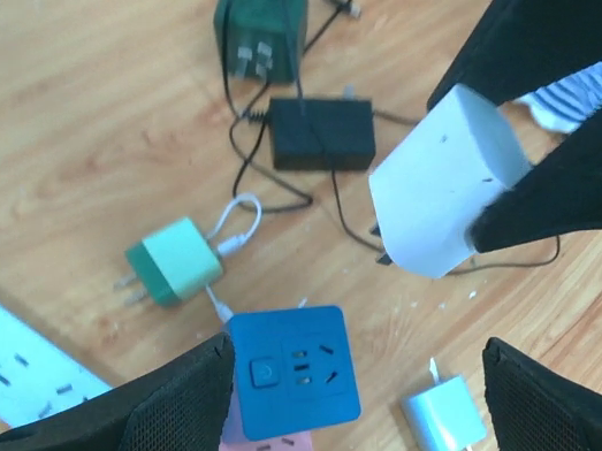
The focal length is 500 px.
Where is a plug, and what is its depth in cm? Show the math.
Position in the image: (441, 413)
Edges: (413, 431), (473, 405)
Size in the image = sqrt((473 - 413)^2 + (431 - 405)^2) = 65 px
Real size: about 4.2 cm
Distance from the camera = focal length * real size / size in the image = 500 * 4.2 / 65 = 32.3 cm
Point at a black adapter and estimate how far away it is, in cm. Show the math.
Position in the image: (322, 137)
Edges: (270, 133), (374, 135)
Size in the image = sqrt((374 - 270)^2 + (135 - 133)^2) = 104 px
Real size: about 7.2 cm
Distance from the camera = focal length * real size / size in the image = 500 * 7.2 / 104 = 34.6 cm
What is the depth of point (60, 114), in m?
0.338
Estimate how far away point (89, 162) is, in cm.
33.4
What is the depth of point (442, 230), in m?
0.141
